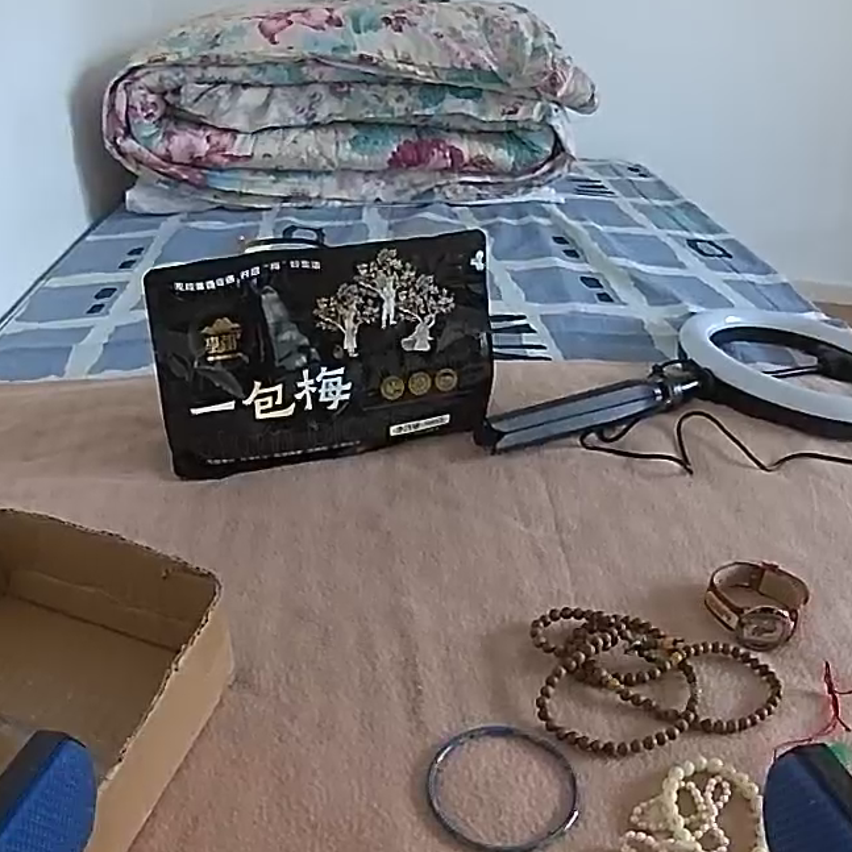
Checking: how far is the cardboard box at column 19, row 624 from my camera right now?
413 millimetres

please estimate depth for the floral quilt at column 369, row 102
1096 millimetres

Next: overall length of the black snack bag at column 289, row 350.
233 millimetres

